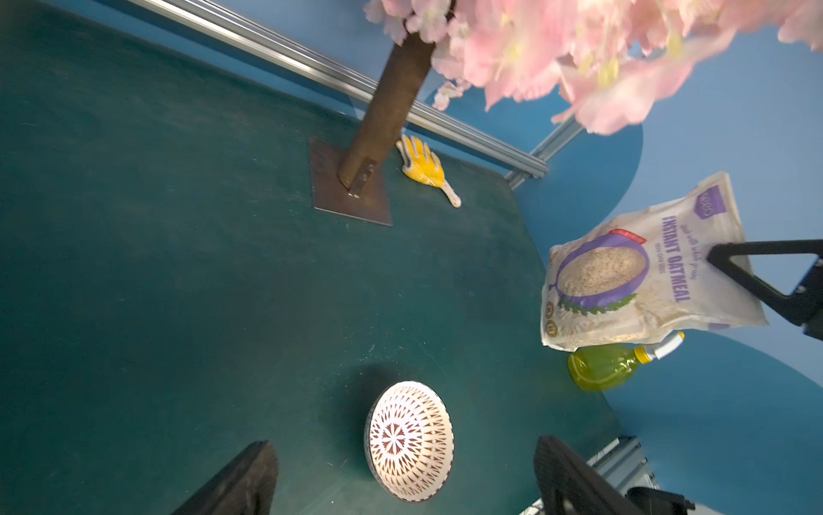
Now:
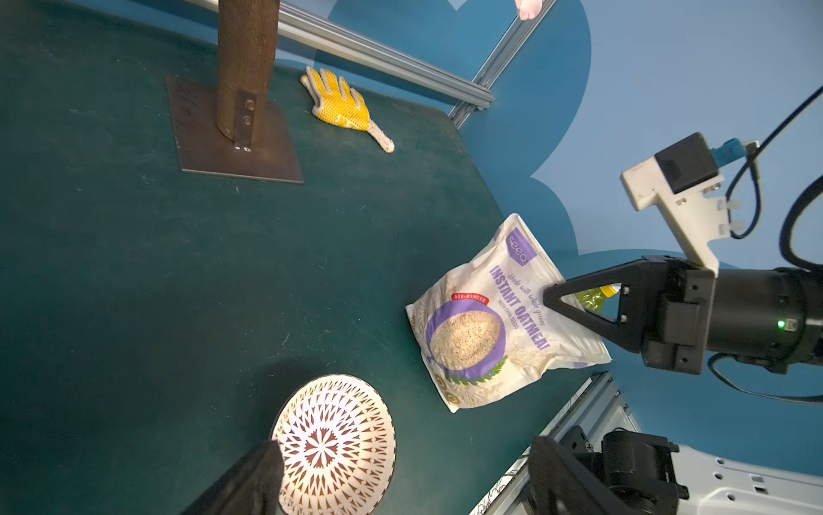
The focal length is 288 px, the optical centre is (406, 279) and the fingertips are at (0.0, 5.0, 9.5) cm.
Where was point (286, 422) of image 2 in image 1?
[375, 411]
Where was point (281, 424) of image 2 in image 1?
[373, 411]
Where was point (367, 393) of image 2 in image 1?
[434, 402]
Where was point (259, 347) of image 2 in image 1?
[354, 350]
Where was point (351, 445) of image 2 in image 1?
[415, 442]
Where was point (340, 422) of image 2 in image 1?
[408, 422]
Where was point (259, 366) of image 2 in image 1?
[353, 365]
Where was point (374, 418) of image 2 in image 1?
[436, 424]
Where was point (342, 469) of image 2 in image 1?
[407, 459]
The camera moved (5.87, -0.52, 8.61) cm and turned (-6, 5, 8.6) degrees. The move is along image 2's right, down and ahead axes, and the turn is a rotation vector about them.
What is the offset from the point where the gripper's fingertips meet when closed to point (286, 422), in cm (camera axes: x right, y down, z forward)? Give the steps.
Match in image 1: (375, 411)
Lens distortion: small
Corrected for the turn = (375, 411) rotated by (6, -5, -8.6) degrees = (369, 382)
Shift in x = 369 - 286 = 83 px
Pixels from centre = 369 - 406 = -37 px
Depth = (focal length × move right - pixels from centre × move ahead) / shift = (288 × 5.87 - (-37) × 8.61) / 83 = (1690.56 - (-318.57)) / 83 = 2009.13 / 83 = 24.2 cm
Right of the camera ≈ -10.0 cm
Down from the camera ≈ 11.2 cm
From the fingertips = (right, down, depth) - fingertips = (-10.0, 11.2, 24.2) - (0.0, 5.0, 9.5) = (-10.0, 6.2, 14.7) cm
Between the fingers? no
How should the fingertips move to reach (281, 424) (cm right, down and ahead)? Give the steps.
Match in image 1: (373, 411)
Lens distortion: small
Corrected for the turn = (373, 411) rotated by (6, -5, -8.6) degrees = (367, 382)
Shift in x = 367 - 281 = 86 px
Pixels from centre = 367 - 406 = -39 px
Depth = (focal length × move right - pixels from centre × move ahead) / shift = (288 × 5.87 - (-39) × 8.61) / 86 = (1690.56 - (-335.79)) / 86 = 2026.35 / 86 = 23.6 cm
Right of the camera ≈ -10.2 cm
Down from the camera ≈ 11.0 cm
From the fingertips = (right, down, depth) - fingertips = (-10.2, 11.0, 23.6) - (0.0, 5.0, 9.5) = (-10.2, 6.0, 14.1) cm
Between the fingers? no
